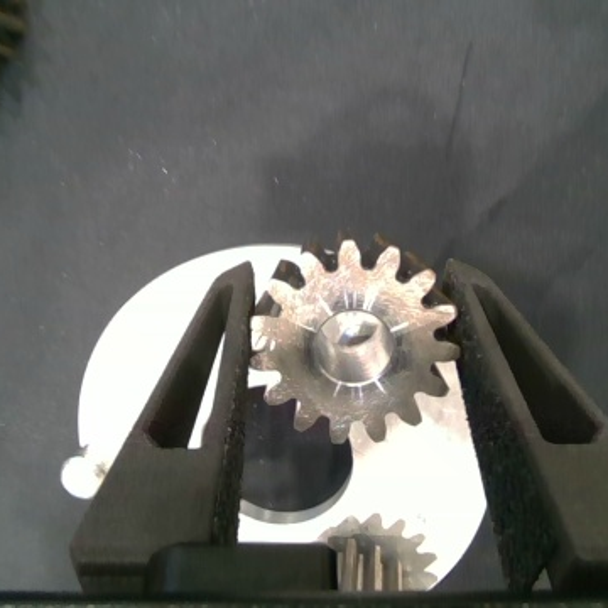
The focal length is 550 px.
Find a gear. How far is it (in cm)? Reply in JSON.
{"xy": [352, 358], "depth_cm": 11.1}
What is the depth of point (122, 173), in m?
0.174
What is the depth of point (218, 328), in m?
0.101
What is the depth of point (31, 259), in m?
0.186
